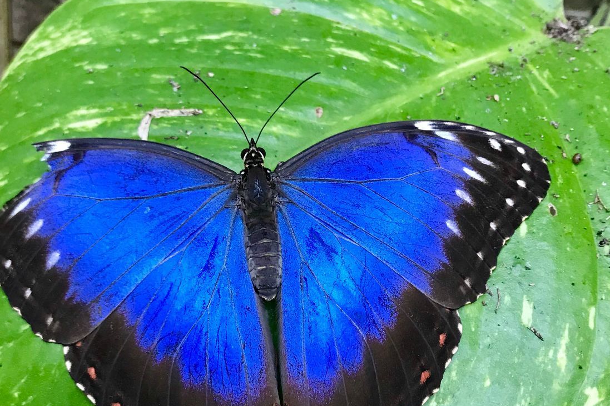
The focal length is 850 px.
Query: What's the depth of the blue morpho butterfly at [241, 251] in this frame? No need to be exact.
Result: about 18 cm
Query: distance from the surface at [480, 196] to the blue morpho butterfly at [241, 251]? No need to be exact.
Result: about 5 cm
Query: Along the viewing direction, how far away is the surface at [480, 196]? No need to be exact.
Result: about 17 cm
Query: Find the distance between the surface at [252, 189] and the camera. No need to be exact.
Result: about 18 cm
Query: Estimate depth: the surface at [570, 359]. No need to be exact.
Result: about 16 cm
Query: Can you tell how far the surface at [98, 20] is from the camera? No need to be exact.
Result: about 19 cm
